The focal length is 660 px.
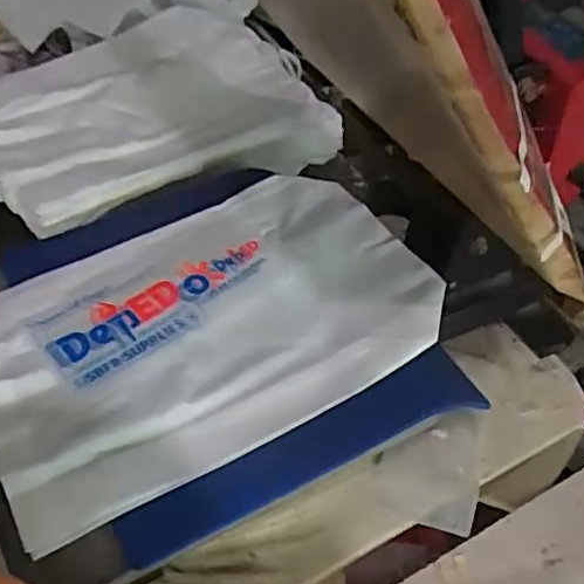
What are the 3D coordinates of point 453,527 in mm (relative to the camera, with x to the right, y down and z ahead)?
(163, 237, 640)

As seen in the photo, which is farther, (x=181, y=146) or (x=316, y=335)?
(x=181, y=146)

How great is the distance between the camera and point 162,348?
0.615 meters

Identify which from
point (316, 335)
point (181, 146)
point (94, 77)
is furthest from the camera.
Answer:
point (94, 77)

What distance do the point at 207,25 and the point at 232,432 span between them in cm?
67.1

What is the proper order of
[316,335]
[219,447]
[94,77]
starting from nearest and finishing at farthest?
[219,447] < [316,335] < [94,77]

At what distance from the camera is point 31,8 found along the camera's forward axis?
1077 mm

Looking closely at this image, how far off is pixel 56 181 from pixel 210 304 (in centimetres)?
27.0

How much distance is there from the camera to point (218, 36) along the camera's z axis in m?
0.981

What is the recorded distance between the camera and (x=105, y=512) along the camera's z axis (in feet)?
1.639

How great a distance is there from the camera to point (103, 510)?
0.499 m

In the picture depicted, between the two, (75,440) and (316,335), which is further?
(316,335)

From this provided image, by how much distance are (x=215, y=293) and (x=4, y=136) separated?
0.379 metres

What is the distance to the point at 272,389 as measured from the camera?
0.586 m

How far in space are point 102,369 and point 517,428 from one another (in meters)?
0.438

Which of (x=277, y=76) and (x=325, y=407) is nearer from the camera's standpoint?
(x=325, y=407)

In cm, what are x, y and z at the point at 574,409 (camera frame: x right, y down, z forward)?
(32.0, 13.3, 73.4)

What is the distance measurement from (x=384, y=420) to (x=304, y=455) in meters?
0.076

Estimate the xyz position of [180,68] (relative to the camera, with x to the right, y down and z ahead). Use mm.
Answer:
(-155, -309, 977)

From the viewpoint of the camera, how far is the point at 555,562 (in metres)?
0.625

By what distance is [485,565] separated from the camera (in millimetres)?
616

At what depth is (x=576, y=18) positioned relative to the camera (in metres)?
0.630

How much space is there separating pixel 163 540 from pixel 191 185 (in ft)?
1.432
